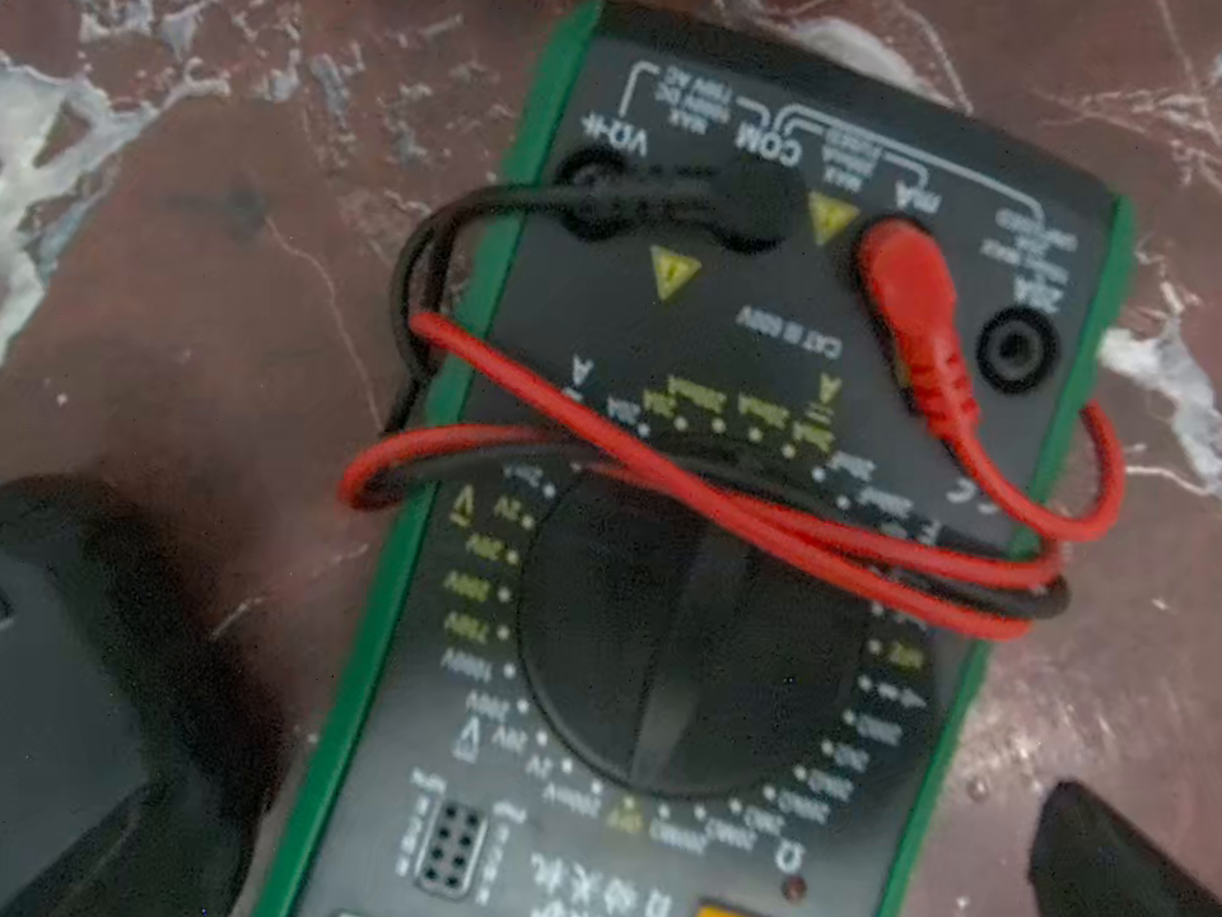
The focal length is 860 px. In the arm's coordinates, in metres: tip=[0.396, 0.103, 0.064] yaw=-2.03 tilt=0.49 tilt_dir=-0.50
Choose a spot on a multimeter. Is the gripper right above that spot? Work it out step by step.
Multimeter: at (582, 897)
Where the gripper would land: (611, 754)
Error right in the picture ≈ -0.004 m
Error up in the picture ≈ -0.019 m
Picture right, in the arm's axes = (cos(yaw), sin(yaw)) = (cos(-2.03), sin(-2.03)) = (-0.443, -0.896)
Picture up, in the arm's axes = (-sin(yaw), cos(yaw)) = (0.896, -0.443)
Move = error right * picture right + error up * picture up = -0.004 * (-0.443, -0.896) + (-0.019) * (0.896, -0.443) = (-0.015, 0.012) m
Target = tip + move = (0.396, 0.103) + (-0.015, 0.012) = (0.381, 0.115) m
Length of the move = sqrt((-0.015)^2 + 0.012^2) = 0.019 m
Lined up (within 0.02 m)? 0.019 < 0.02, so yes
